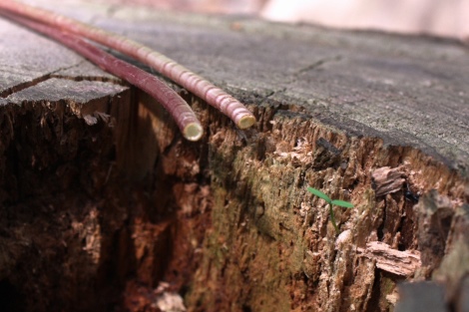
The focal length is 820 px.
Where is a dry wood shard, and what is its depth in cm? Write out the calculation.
Position in the image: (392, 258)
Opposite edges: (358, 248), (419, 266)
Size in the image = √((419 − 358)² + (266 − 248)²) = 64 px
True size ≈ 2.2 cm
Depth = focal length × true size ÷ size in the image = 820 × 2.2 ÷ 64 = 28.2 cm
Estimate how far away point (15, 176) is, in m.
0.32
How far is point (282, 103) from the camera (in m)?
0.31
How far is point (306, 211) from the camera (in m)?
0.30
